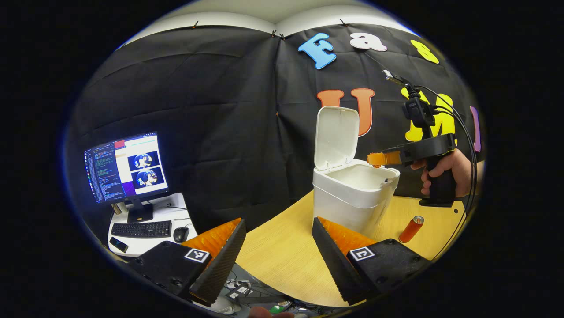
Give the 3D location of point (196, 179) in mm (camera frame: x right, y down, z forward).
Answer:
(-495, 111, 714)

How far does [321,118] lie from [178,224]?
682mm

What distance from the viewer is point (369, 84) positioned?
483mm

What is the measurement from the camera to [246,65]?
63.4cm

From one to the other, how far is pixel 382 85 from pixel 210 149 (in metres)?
0.975

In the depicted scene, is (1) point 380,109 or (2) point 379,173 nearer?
(2) point 379,173

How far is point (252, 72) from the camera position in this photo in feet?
2.200

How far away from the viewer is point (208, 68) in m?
0.527

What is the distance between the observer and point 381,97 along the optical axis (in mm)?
469

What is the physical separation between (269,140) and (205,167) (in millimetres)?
429

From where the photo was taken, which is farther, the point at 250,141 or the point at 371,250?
the point at 250,141

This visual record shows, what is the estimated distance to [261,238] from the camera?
425mm

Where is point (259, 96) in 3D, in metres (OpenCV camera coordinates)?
(-0.127, -0.442, 0.745)

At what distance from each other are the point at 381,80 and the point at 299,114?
51.9cm

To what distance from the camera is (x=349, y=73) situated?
52.9 cm

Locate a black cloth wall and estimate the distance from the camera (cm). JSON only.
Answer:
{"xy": [198, 111], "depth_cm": 60.2}

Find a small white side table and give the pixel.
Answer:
[160, 215]

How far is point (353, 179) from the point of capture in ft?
1.474

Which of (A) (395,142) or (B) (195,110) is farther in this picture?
(B) (195,110)
